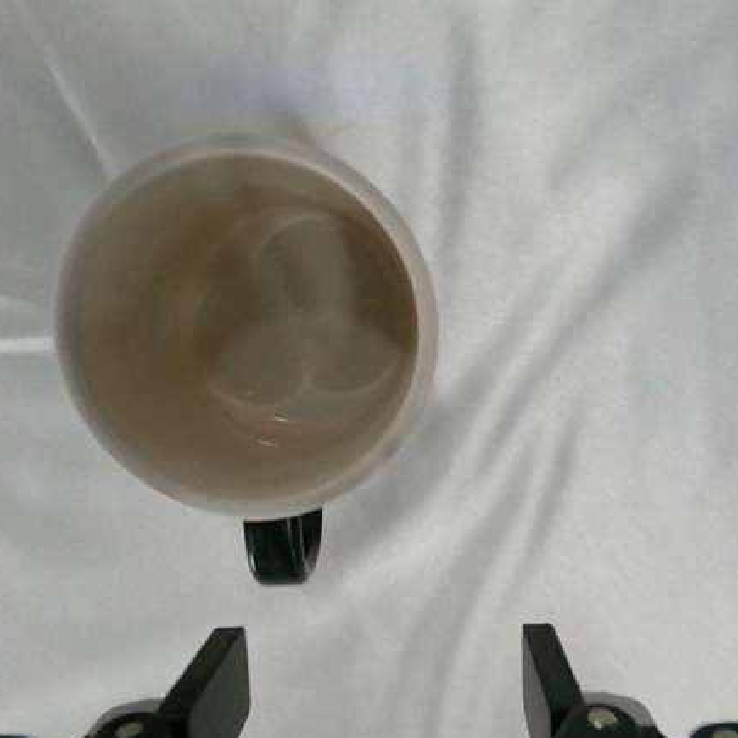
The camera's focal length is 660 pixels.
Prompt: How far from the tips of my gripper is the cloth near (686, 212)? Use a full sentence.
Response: The gap between the jaw tips and the cloth is about 18.6 centimetres.

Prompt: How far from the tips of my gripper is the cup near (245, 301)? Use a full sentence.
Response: The gap between the jaw tips and the cup is about 13.0 centimetres.

